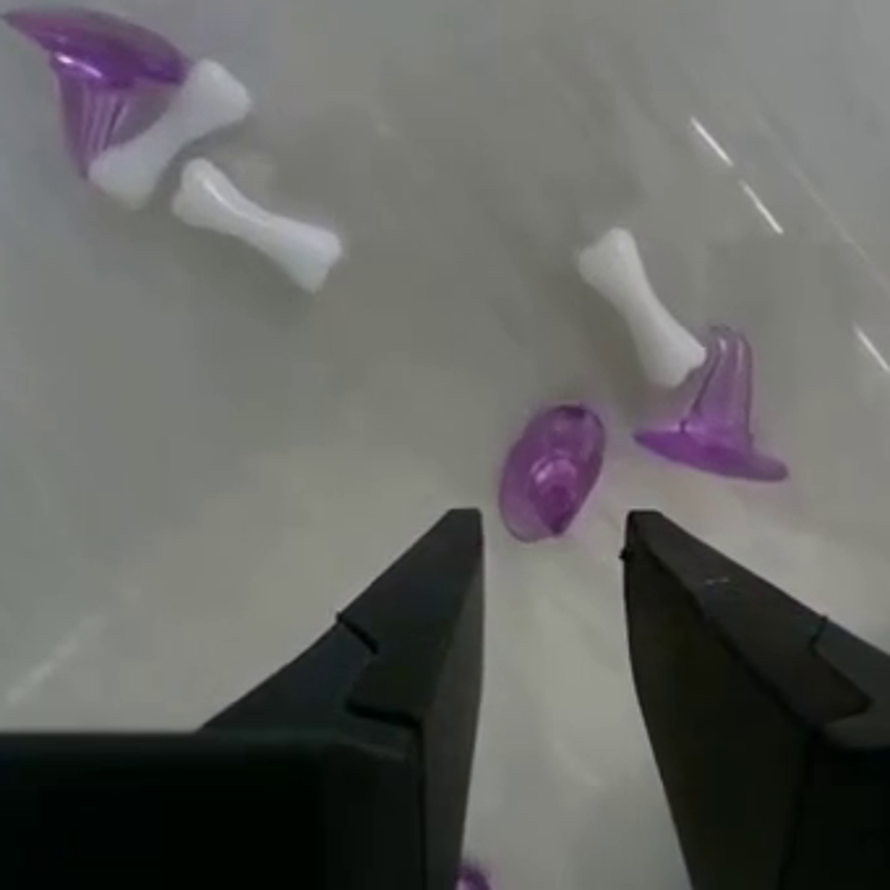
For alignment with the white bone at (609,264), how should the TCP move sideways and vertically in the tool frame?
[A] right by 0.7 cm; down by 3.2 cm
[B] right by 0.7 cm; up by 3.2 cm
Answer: [B] right by 0.7 cm; up by 3.2 cm
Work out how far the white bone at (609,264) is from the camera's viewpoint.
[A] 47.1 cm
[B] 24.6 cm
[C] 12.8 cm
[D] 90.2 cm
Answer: [C] 12.8 cm
